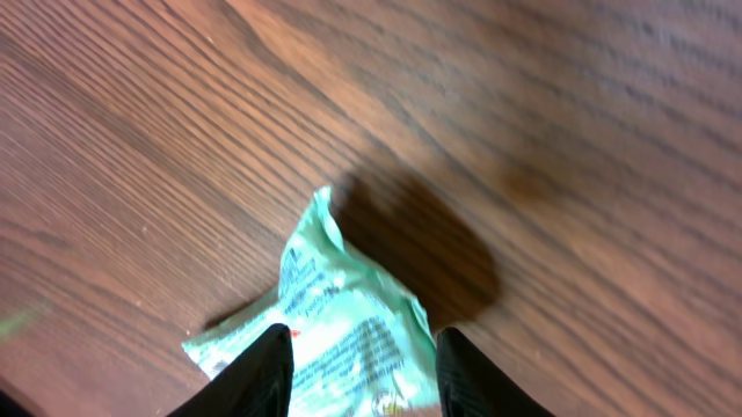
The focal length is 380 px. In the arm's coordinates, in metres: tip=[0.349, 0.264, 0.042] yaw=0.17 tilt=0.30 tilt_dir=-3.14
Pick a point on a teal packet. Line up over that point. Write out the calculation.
Teal packet: pixel (351, 313)
Going straight down, the gripper lands at: (394, 284)
Error right in the image ≈ -0.012 m
Error up in the image ≈ -0.010 m
Image right, in the arm's axes = (cos(yaw), sin(yaw)) = (cos(0.17), sin(0.17)) = (0.986, 0.169)
Image up, in the arm's axes = (-sin(yaw), cos(yaw)) = (-0.169, 0.986)
Move = error right · image right + error up · image up = -0.012 · (0.986, 0.169) + (-0.010) · (-0.169, 0.986) = (-0.010, -0.012) m
Target = tip + move = (0.349, 0.264) + (-0.010, -0.012) = (0.339, 0.252) m
Length of the move = √((-0.010)² + (-0.012)²) = 0.016 m
Already lined up (within 0.02 m)? 0.016 < 0.02, so yes
